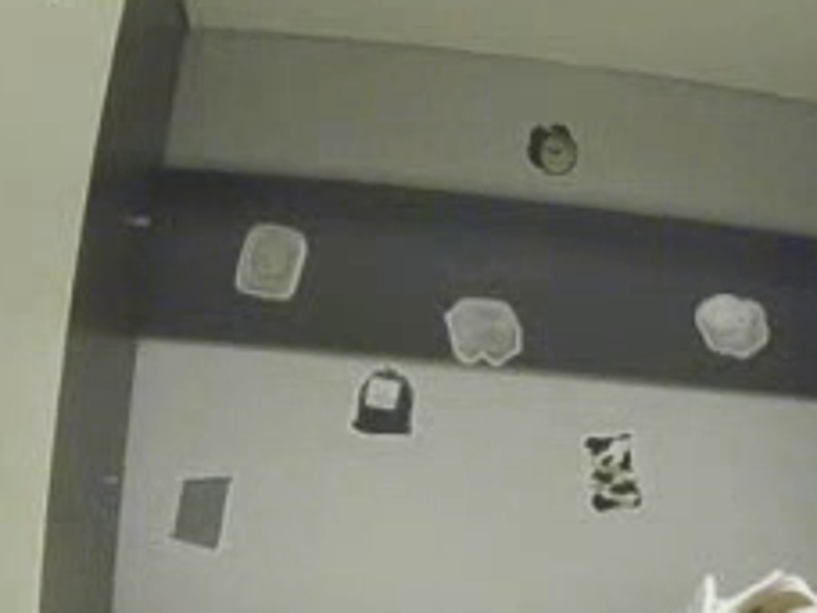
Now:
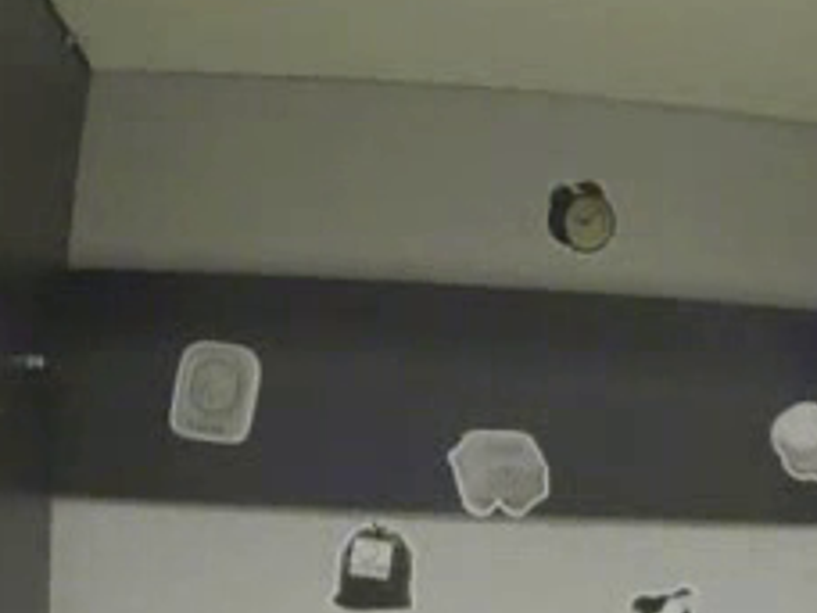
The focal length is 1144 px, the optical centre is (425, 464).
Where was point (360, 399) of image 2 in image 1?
[381, 274]
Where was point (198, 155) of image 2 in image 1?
[268, 92]
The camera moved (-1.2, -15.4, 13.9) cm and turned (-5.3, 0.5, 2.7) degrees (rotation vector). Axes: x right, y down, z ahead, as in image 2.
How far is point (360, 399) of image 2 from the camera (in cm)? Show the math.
Match in image 1: (381, 274)
Lens distortion: too large to triangulate
Depth ≈ 51.5 cm
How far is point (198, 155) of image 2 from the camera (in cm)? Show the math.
Match in image 1: (268, 92)
Lens distortion: too large to triangulate
Depth ≈ 49.6 cm
